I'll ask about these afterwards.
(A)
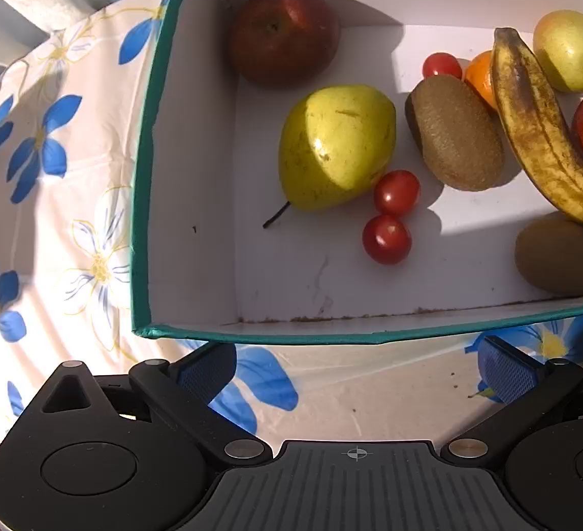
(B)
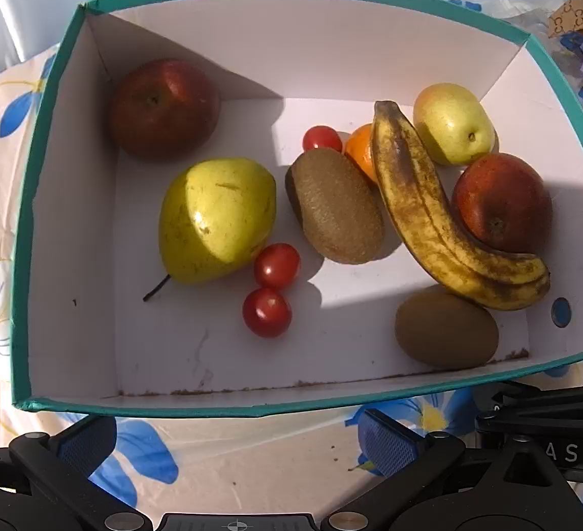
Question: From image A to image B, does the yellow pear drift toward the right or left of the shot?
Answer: Left.

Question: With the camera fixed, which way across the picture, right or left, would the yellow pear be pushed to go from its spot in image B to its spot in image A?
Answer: Right.

